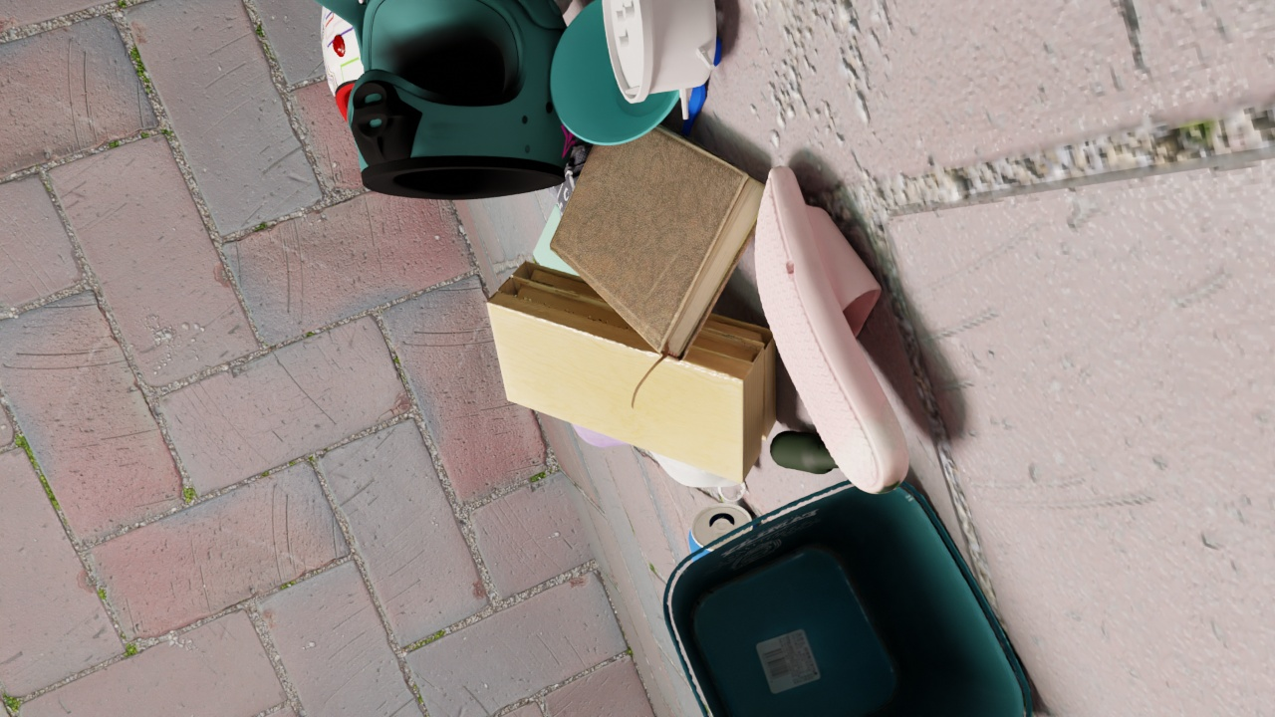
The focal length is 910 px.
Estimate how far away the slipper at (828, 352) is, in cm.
58.5
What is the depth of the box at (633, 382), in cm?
81.3
